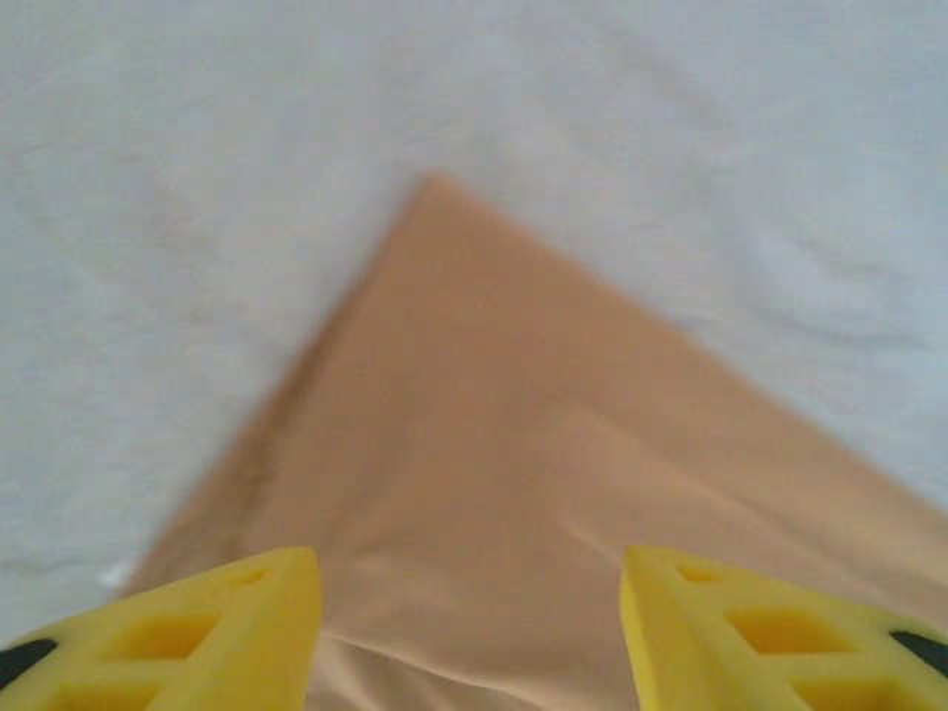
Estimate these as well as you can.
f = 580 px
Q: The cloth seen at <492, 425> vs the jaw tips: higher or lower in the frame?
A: higher
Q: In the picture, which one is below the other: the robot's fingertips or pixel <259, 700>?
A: pixel <259, 700>
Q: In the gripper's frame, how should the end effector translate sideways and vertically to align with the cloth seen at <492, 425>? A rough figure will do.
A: right: 8 mm, then down: 25 mm
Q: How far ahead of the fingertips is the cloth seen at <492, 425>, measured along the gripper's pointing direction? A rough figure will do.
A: 83 mm
